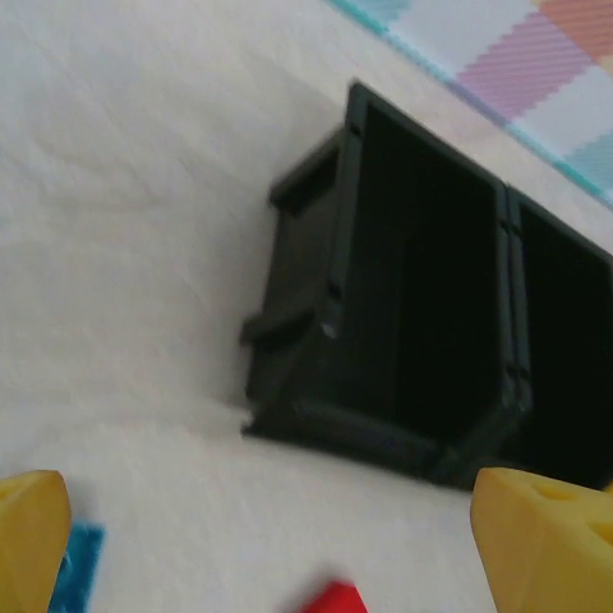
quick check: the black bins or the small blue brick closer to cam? The small blue brick.
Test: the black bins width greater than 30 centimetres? No.
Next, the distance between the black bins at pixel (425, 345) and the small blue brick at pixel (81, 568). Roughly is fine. 21 centimetres.
